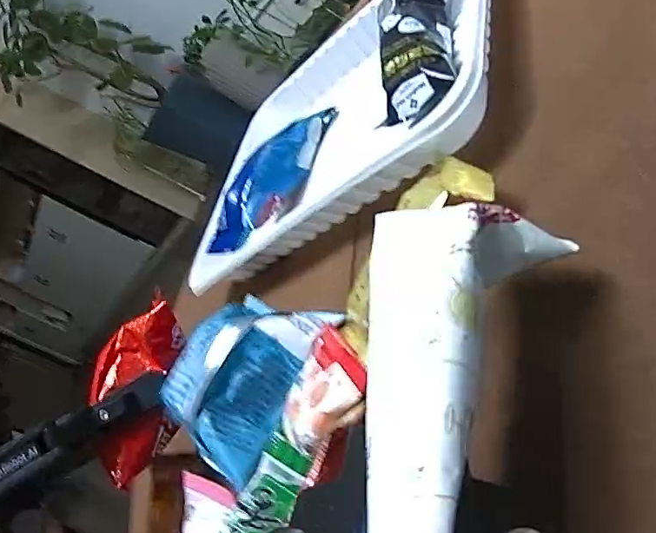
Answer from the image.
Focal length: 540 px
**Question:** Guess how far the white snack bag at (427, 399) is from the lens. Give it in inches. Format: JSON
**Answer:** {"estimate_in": 3.2}

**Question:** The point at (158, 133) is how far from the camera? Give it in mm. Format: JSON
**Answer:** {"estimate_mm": 2321}

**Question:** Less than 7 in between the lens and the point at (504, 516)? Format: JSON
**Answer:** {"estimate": true}

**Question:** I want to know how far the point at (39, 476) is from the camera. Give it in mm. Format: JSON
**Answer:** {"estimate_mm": 220}

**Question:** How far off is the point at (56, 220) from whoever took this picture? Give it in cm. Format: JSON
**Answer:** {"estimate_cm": 311.3}

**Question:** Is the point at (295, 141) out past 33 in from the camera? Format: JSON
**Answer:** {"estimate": false}

